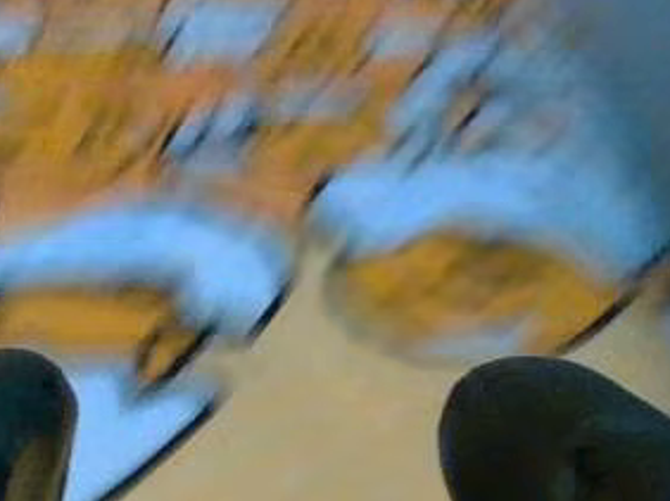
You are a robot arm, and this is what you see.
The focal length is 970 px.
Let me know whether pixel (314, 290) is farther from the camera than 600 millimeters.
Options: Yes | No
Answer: No
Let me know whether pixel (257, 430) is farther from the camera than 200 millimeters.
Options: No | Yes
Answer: Yes
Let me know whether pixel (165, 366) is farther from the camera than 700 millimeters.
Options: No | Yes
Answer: No
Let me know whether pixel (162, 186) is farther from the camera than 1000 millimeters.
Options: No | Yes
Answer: No
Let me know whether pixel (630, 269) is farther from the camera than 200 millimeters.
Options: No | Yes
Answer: Yes
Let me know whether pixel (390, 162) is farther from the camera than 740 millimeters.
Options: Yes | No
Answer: No
